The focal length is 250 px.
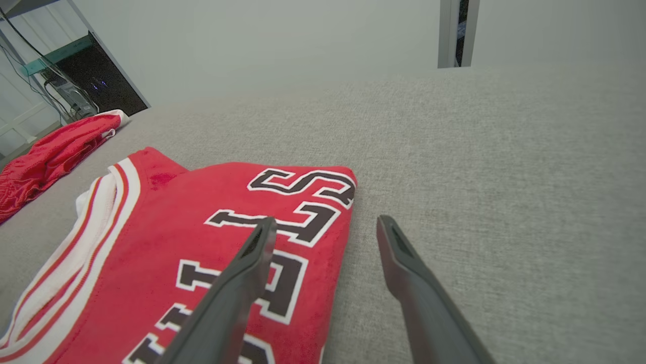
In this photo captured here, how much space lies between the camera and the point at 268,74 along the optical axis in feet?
2.183

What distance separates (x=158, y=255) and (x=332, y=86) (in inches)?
10.40

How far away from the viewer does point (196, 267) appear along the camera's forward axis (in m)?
0.116

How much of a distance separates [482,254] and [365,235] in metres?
0.057

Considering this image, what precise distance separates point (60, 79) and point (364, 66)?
1583 millimetres

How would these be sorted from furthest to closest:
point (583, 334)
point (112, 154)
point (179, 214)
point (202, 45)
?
point (202, 45)
point (112, 154)
point (179, 214)
point (583, 334)

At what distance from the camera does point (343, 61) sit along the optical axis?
579 mm

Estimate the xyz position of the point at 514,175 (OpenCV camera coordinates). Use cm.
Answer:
(11.2, -1.5, 14.3)

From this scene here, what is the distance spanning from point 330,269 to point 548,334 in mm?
88

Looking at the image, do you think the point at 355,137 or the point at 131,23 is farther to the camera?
the point at 131,23

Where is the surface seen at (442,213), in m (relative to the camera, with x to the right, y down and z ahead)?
(0.067, 0.007, 0.137)

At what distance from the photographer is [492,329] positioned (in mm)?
98

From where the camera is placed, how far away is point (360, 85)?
28.8cm

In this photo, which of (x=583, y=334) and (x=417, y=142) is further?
(x=417, y=142)

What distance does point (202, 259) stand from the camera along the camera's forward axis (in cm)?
11.7

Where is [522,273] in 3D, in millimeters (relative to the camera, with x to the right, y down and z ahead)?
(89, 32, 108)

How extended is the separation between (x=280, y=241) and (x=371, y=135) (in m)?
0.129

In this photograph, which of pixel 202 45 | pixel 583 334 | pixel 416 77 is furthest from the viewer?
pixel 202 45

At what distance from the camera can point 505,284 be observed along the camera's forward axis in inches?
4.18

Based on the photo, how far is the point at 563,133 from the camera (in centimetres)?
15.7

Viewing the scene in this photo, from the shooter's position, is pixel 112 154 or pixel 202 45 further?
pixel 202 45

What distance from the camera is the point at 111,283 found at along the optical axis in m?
0.128

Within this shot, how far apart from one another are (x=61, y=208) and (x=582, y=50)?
2.706 feet
